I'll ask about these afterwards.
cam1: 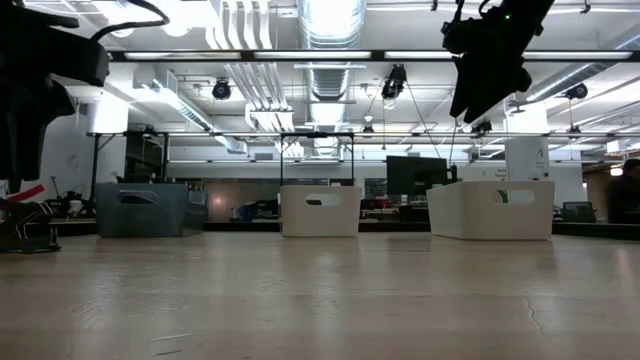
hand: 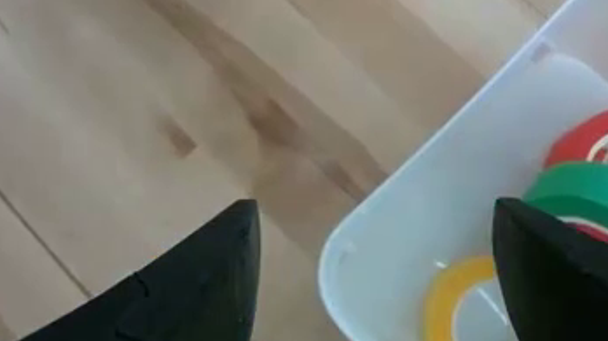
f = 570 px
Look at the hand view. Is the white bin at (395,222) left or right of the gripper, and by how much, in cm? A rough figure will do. About 2cm right.
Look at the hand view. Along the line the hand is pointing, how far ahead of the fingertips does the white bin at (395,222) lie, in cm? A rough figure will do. 15cm.
